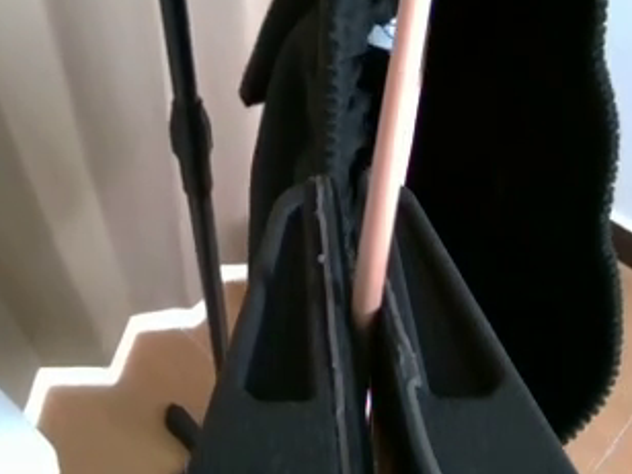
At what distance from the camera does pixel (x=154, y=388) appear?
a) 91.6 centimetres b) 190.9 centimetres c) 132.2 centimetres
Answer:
c)
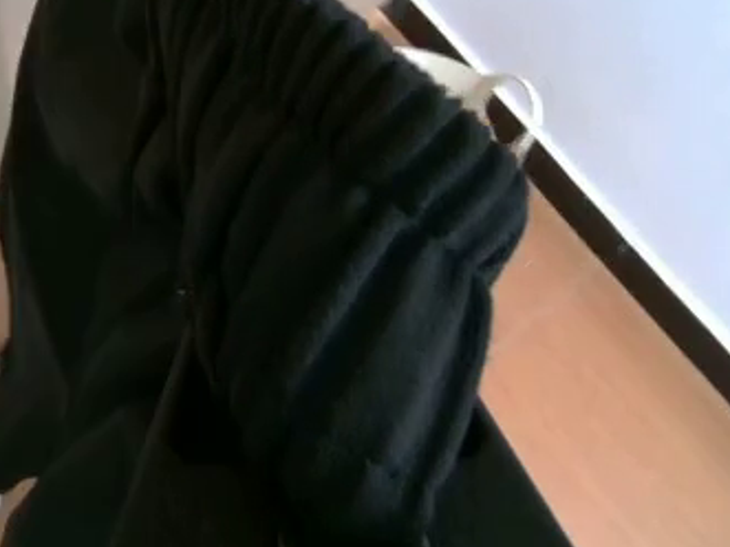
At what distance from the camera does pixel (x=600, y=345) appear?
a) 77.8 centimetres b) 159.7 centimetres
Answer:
b)
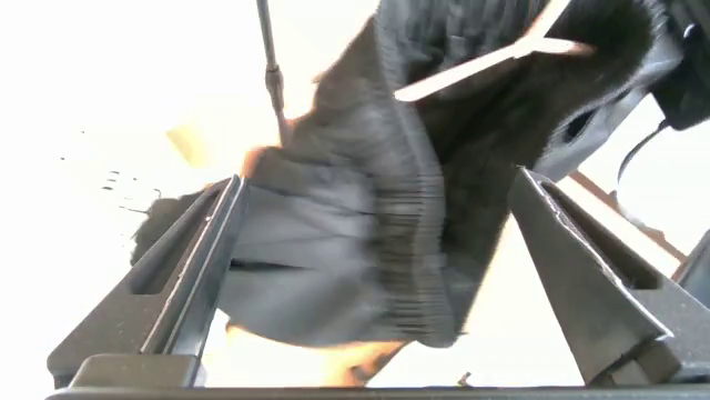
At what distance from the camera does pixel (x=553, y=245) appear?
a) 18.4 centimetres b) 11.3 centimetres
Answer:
b)
